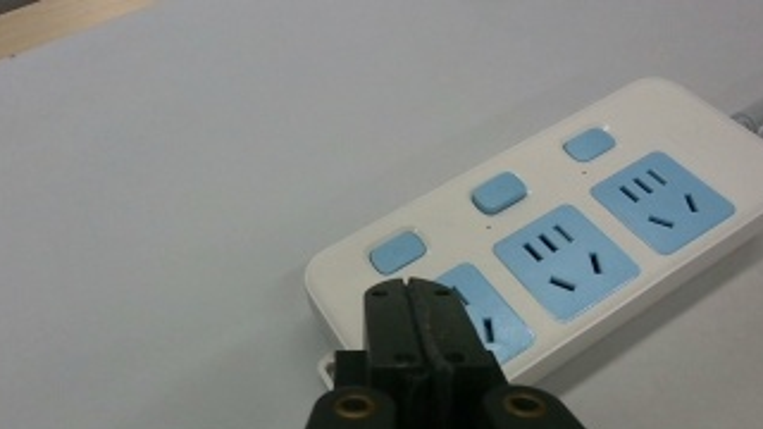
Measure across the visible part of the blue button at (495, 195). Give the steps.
True size ~ 1.8 cm
Opposite edges: (475, 205), (520, 183)
Apparent size = sqrt((520 - 475)**2 + (205 - 183)**2) = 50 px
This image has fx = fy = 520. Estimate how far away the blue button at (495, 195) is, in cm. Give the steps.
Depth = focal length * true size / apparent size = 520 * 1.8 / 50 = 18.7 cm
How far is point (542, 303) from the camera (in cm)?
16.0
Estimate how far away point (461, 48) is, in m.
0.273
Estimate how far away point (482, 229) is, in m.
0.176
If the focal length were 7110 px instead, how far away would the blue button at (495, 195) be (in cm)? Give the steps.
Depth = focal length * true size / apparent size = 7110 * 1.8 / 50 = 256.0 cm
